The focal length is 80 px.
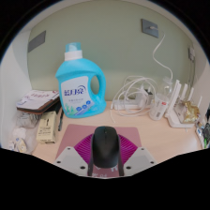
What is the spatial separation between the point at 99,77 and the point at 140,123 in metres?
0.235

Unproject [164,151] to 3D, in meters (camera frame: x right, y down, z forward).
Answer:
(0.203, 0.159, 0.185)

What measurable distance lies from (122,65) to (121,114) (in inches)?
8.34

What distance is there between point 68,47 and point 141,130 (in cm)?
37.1

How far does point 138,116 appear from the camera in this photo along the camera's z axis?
1.088ft

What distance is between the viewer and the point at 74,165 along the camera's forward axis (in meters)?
0.063

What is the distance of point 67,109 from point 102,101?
0.457 ft

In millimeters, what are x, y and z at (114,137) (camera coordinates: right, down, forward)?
(17, 57, 134)

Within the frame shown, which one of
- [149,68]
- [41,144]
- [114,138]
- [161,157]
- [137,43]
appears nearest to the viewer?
[114,138]

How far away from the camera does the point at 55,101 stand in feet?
1.025

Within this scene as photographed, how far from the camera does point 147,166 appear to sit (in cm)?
5.7

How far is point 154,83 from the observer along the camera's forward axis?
1.149 feet

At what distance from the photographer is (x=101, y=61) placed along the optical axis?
309mm

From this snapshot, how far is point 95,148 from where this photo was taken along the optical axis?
0.115 meters

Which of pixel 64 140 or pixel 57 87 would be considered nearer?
pixel 64 140

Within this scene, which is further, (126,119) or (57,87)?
(57,87)

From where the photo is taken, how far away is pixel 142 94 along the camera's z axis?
0.308m

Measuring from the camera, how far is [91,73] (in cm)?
24.1

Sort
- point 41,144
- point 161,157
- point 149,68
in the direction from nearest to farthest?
point 161,157 < point 41,144 < point 149,68

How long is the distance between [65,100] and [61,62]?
20.0 centimetres

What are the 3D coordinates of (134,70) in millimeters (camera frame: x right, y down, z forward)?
(130, -150, 325)

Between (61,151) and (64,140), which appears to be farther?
(64,140)

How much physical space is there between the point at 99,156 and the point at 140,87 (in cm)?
34.8
